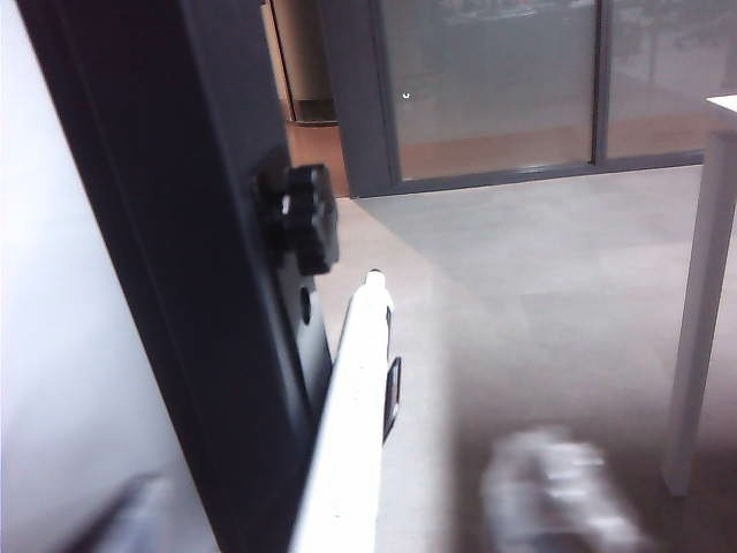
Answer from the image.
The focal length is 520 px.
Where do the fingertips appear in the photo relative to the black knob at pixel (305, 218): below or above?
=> The fingertips appear below the black knob at pixel (305, 218) in the photo.
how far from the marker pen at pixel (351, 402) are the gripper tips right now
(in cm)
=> The gap is 2.8 cm.
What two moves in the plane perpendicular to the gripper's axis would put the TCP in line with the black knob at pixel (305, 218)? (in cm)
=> It's 0.5 cm to the left and 3.8 cm up.
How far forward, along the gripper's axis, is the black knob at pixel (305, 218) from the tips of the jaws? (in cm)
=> Still 3.0 cm.
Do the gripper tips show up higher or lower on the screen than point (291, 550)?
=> In the picture, the gripper tips appear higher than point (291, 550).
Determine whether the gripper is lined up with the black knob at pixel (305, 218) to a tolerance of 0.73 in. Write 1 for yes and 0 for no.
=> 0
